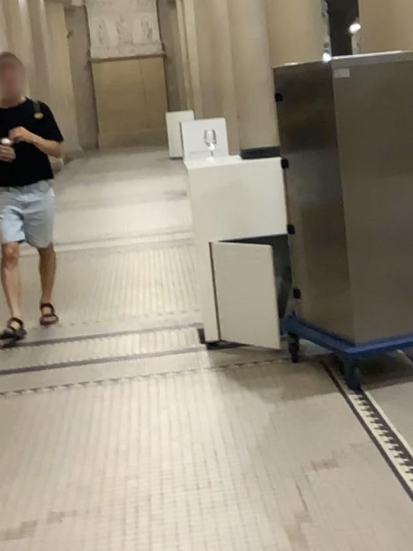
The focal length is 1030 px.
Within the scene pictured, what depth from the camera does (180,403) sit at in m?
4.78

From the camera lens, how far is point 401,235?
15.5 feet

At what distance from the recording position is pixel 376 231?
4.71 meters

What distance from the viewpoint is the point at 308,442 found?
4110mm

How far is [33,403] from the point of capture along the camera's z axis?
16.4ft

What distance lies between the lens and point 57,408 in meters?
4.88

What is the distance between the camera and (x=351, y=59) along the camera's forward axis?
4605 millimetres

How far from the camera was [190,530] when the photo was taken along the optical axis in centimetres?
340
